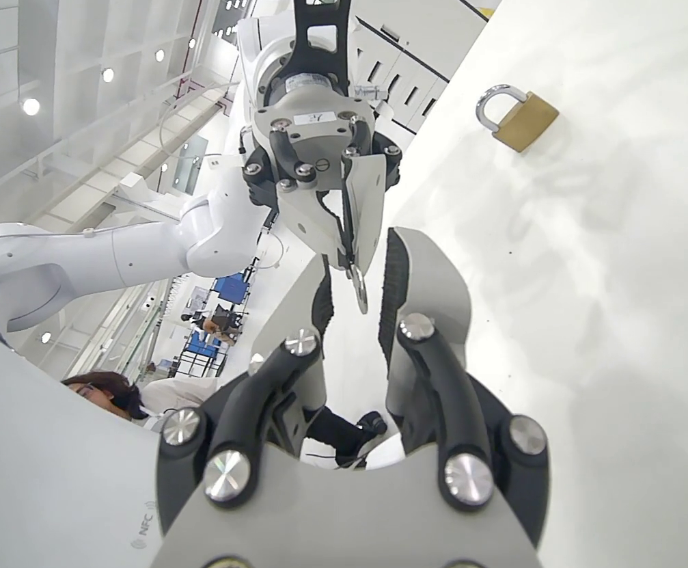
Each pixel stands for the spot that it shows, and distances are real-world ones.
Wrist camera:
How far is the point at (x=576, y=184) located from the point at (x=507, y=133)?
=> Roughly 0.084 m.
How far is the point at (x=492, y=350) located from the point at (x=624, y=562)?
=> Roughly 0.131 m.
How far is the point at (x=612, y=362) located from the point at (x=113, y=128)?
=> Roughly 6.341 m.
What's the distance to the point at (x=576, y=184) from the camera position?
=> Around 0.221 m.
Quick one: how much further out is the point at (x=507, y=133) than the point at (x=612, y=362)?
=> It's 0.107 m deeper.
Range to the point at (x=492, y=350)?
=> 0.244 m, roughly.
